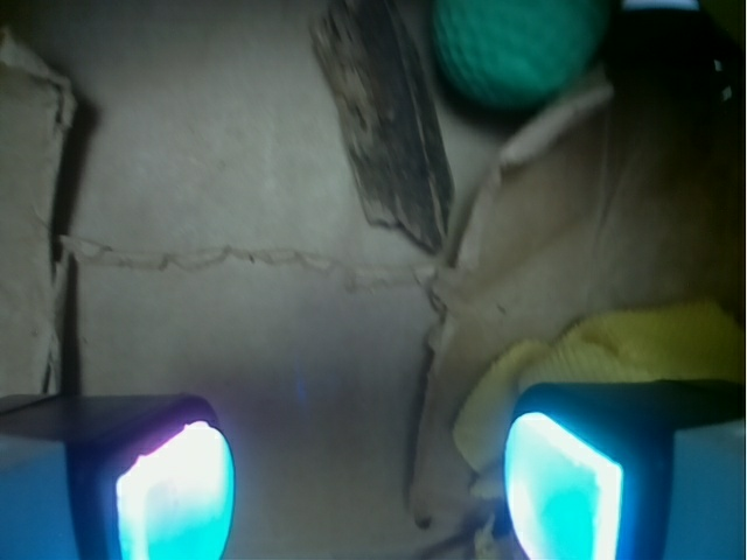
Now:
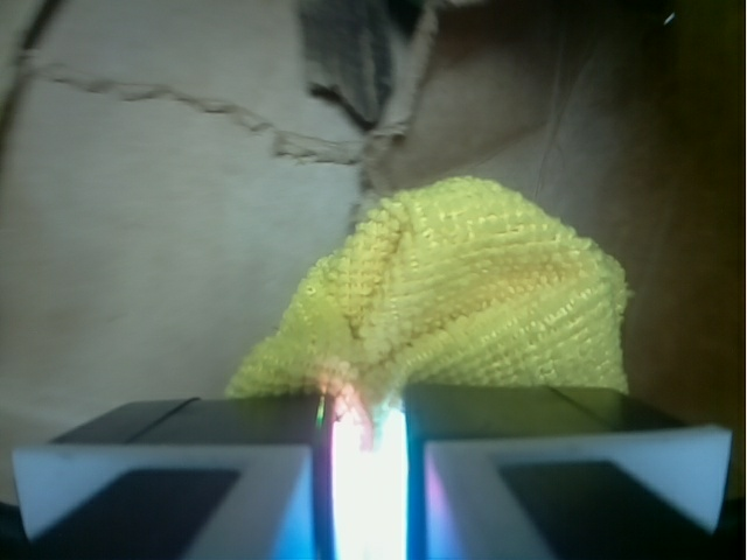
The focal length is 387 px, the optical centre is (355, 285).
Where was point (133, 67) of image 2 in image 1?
[187, 234]
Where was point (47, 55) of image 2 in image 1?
[87, 238]
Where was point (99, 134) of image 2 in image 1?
[172, 310]
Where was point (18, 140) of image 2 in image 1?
[88, 333]
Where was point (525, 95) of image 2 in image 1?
[578, 185]
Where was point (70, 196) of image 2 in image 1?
[160, 375]
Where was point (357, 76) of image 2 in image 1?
[423, 214]
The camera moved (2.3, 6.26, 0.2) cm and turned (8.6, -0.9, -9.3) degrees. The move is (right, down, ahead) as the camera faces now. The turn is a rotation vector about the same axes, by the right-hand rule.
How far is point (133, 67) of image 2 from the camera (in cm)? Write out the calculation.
Same point in image 1: (187, 234)
Lens distortion: too large to triangulate
Depth ~ 11.4 cm
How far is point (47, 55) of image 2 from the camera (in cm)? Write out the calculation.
Same point in image 1: (87, 238)
Lens distortion: too large to triangulate
Depth ~ 10.8 cm
